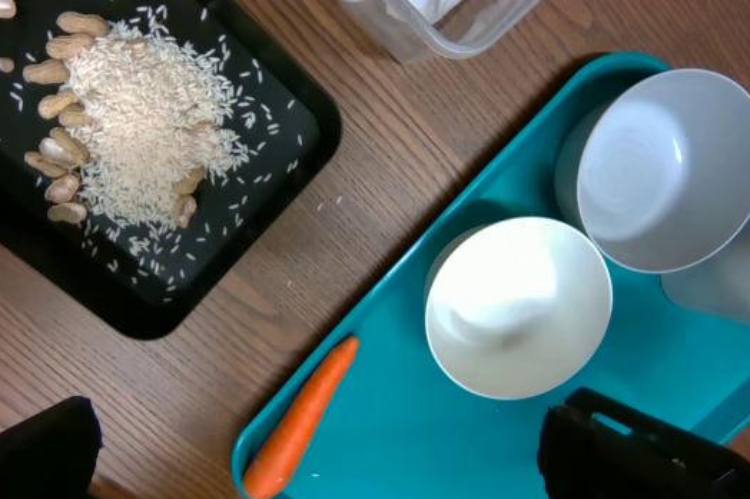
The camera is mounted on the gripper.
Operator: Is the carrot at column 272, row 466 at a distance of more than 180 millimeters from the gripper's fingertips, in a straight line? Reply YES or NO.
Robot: YES
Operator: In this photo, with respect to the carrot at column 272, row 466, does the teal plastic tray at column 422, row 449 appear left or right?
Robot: right
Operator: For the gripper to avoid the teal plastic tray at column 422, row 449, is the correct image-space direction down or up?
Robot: up
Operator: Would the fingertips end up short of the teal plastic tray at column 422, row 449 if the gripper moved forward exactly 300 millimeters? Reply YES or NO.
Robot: NO
